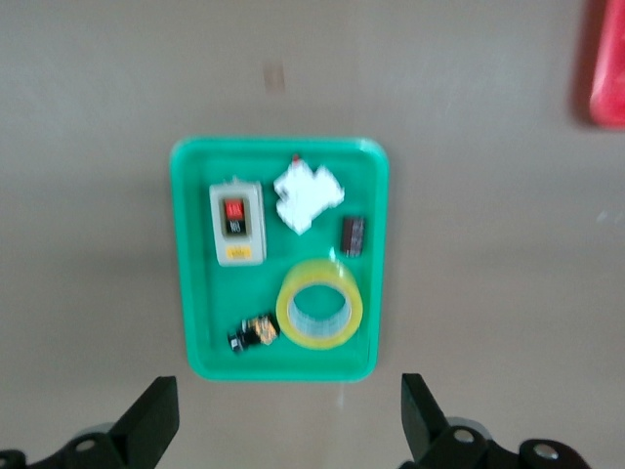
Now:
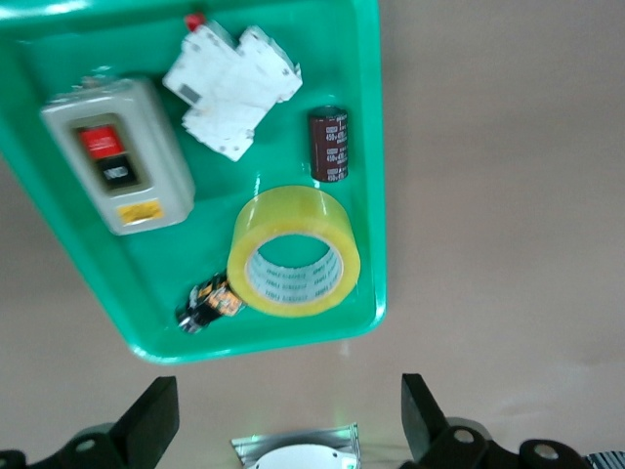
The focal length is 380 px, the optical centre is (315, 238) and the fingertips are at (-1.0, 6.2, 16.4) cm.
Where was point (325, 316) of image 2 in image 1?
[332, 355]
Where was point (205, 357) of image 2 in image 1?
[238, 378]
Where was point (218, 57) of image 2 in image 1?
[303, 177]
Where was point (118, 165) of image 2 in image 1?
[236, 224]
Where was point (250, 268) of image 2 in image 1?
[290, 305]
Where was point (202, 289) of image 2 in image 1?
[250, 320]
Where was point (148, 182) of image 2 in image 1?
[250, 235]
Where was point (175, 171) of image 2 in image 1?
[263, 234]
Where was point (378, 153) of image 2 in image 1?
[381, 245]
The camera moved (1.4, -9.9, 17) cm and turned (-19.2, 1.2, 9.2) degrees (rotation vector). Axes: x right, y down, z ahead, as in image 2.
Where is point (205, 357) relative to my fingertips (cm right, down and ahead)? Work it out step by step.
Same point in image 1: (238, 378)
Lens distortion: small
Without the rotation = (238, 378) rotated by (19.2, -1.2, -9.2) degrees = (247, 256)
Disparity in y = 256 - 357 = -101 px
Pixels from centre = 256 - 238 = 18 px
Depth = (focal length · move down - pixels from centre · move ahead) / disparity = (380 · (-9.9) - 18 · 17) / (-101) = (-3762 - 306) / (-101) = -4068 / (-101) = 40.3 cm
Right of the camera = (x - centre x) · depth / focal length = (205 - 315) · 40.3 / 380 = -11.7 cm
Down from the camera = (y - centre y) · depth / focal length = (357 - 238) · 40.3 / 380 = 12.6 cm
Offset = (right, down, depth) - fingertips = (-11.7, 12.6, 40.3) - (-1.0, 6.2, 16.4) = (-10.7, 6.4, 23.9) cm
Would closing now pinch that exact spot? no
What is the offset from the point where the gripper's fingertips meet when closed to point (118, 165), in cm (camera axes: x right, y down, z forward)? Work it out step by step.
Same point in image 1: (236, 224)
Lens distortion: small
Without the rotation = (236, 224) rotated by (19.2, -1.2, -9.2) degrees = (210, 105)
Disparity in x = 210 - 118 = 92 px
Pixels from centre = 210 - 315 = -105 px
Depth = (focal length · move right - pixels from centre · move ahead) / disparity = (380 · 1.4 - (-105) · 17) / 92 = (532 - (-1785)) / 92 = 2317 / 92 = 25.2 cm
Right of the camera = (x - centre x) · depth / focal length = (118 - 315) · 25.2 / 380 = -13.1 cm
Down from the camera = (y - centre y) · depth / focal length = (165 - 238) · 25.2 / 380 = -4.8 cm
Offset = (right, down, depth) - fingertips = (-13.1, -4.8, 25.2) - (-1.0, 6.2, 16.4) = (-12.1, -11.0, 8.8) cm
Would closing now pinch that exact spot? no
